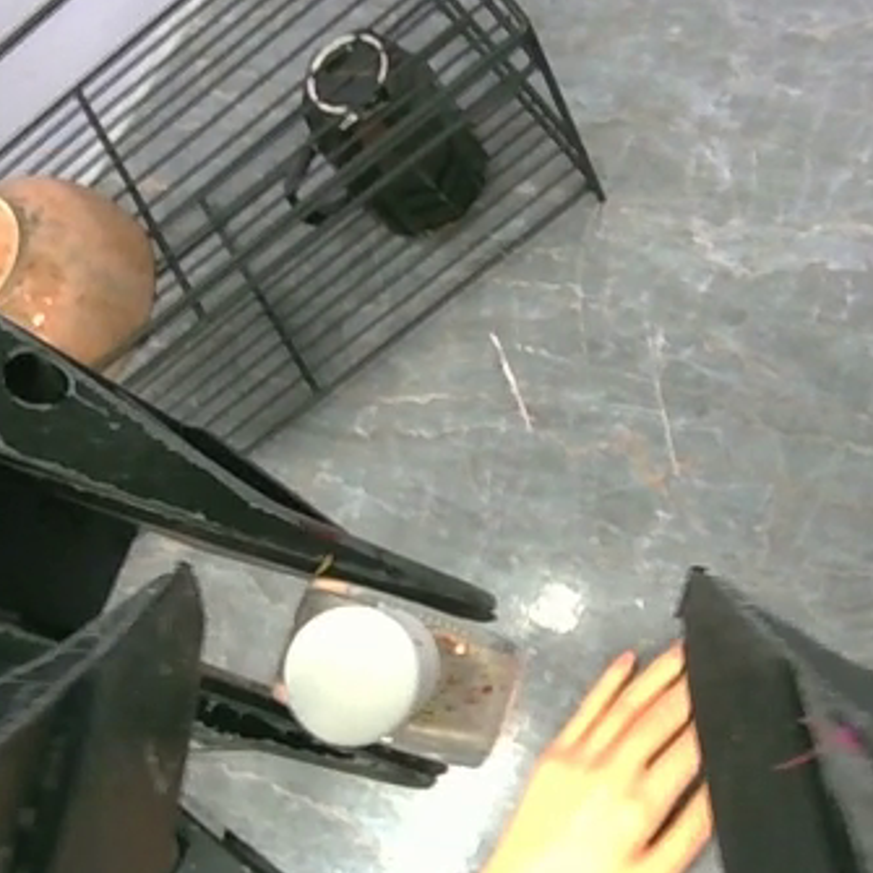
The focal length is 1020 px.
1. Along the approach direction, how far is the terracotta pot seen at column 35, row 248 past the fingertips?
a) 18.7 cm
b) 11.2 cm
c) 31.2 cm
c
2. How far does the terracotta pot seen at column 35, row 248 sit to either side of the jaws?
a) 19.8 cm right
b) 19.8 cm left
b
